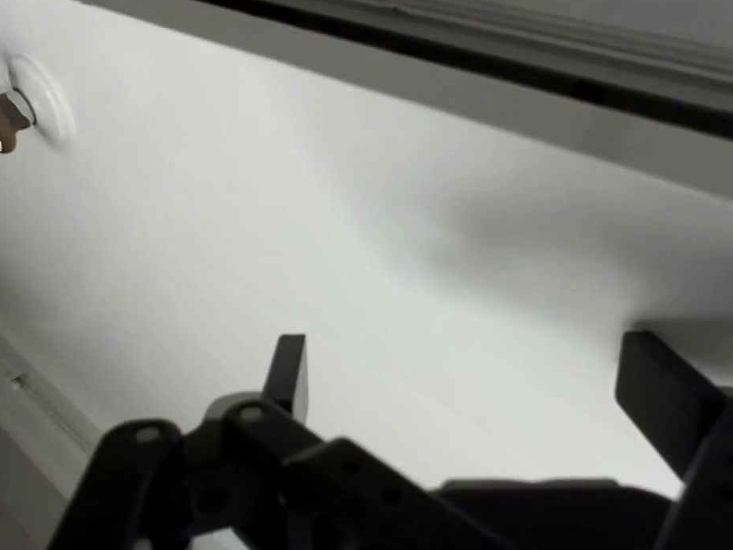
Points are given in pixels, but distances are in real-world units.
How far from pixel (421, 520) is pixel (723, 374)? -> About 116 millimetres, straight-line.
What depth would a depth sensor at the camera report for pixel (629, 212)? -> 148 millimetres from the camera.
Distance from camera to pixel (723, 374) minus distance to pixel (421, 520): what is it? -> Pixel (723, 374) sits 77 millimetres further back.
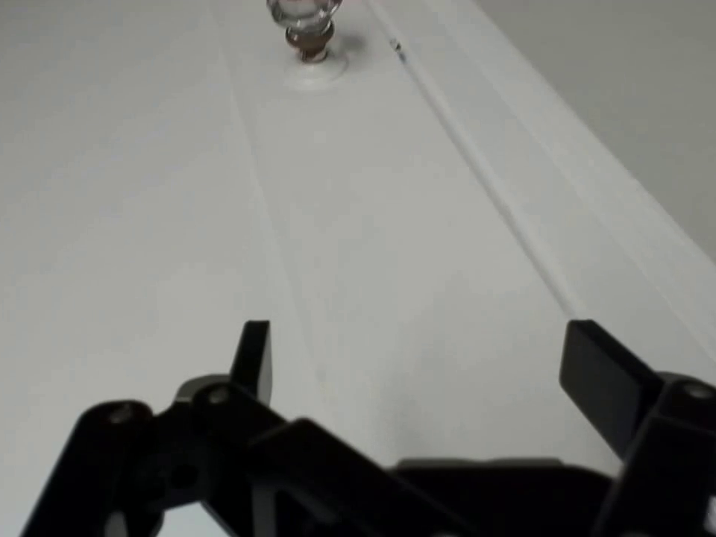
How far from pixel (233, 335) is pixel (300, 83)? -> About 224 millimetres, straight-line.
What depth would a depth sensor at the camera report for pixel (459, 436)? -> 288 millimetres from the camera.
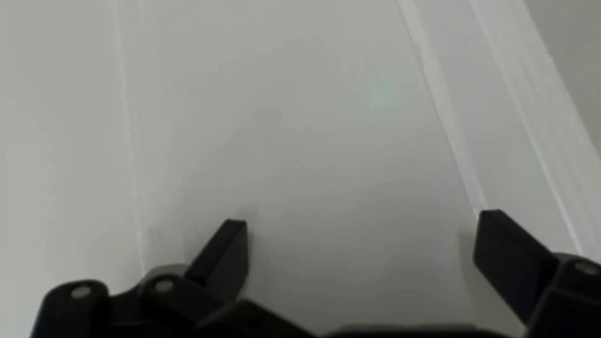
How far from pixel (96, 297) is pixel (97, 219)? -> About 67 millimetres, straight-line.
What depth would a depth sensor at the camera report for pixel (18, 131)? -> 163 millimetres from the camera.
